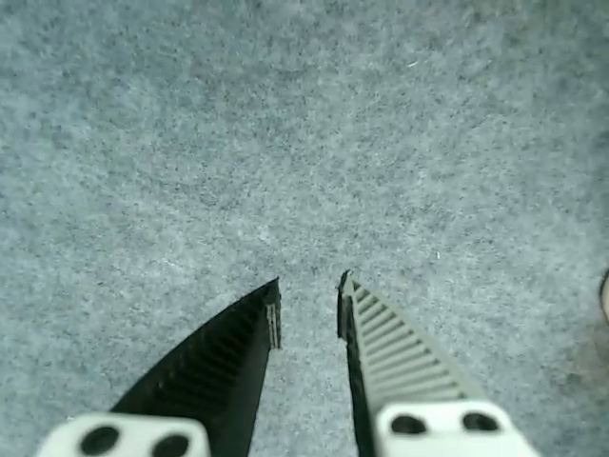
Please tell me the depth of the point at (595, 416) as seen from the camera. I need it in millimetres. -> 199 mm
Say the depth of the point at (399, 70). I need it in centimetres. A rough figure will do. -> 15 cm
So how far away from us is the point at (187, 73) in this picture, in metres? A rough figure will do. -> 0.15 m
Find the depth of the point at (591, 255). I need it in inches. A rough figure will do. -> 7 in
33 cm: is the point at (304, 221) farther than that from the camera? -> no
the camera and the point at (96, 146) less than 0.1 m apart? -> no
